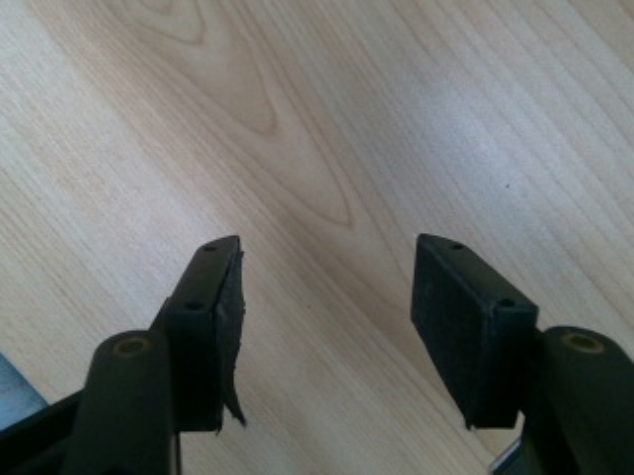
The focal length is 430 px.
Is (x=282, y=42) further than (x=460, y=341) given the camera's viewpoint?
Yes

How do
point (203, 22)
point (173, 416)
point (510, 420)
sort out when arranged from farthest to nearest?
point (203, 22) → point (510, 420) → point (173, 416)

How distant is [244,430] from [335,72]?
4.94 inches

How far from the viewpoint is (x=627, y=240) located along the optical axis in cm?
15.5

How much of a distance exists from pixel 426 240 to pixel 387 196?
47 millimetres

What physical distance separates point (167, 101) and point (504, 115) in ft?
0.36

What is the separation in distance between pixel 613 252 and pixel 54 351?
0.640 ft

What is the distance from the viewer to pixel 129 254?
13.9 centimetres

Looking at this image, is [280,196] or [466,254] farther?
[280,196]

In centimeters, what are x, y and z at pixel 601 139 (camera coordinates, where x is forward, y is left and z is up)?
(15.0, -9.6, 3.3)

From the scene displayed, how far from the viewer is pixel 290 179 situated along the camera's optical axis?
142 mm

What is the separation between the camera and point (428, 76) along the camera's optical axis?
5.61 inches

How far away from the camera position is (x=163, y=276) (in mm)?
141

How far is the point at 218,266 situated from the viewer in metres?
0.09

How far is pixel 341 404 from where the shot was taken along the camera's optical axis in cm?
15.1

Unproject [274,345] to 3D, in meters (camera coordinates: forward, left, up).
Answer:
(0.147, 0.015, -0.037)

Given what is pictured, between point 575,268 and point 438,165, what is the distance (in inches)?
2.39

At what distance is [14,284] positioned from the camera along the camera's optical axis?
0.14m

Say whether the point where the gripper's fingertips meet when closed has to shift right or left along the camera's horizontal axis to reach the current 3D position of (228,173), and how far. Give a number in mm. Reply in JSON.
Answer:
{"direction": "left", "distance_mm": 31}

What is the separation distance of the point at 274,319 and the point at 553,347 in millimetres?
93

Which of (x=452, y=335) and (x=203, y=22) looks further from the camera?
(x=203, y=22)

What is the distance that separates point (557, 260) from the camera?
0.15 m

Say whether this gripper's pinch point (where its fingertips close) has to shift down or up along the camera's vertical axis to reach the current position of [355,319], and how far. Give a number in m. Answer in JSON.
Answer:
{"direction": "down", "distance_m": 0.022}

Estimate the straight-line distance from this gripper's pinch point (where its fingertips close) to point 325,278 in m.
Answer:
0.03

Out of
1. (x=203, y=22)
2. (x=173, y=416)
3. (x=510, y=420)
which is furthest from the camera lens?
(x=203, y=22)

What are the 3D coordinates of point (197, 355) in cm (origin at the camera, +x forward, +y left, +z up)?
(7.1, 2.0, -2.0)

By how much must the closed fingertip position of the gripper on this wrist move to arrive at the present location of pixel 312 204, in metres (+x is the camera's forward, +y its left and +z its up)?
(0.031, 0.004, 0.017)
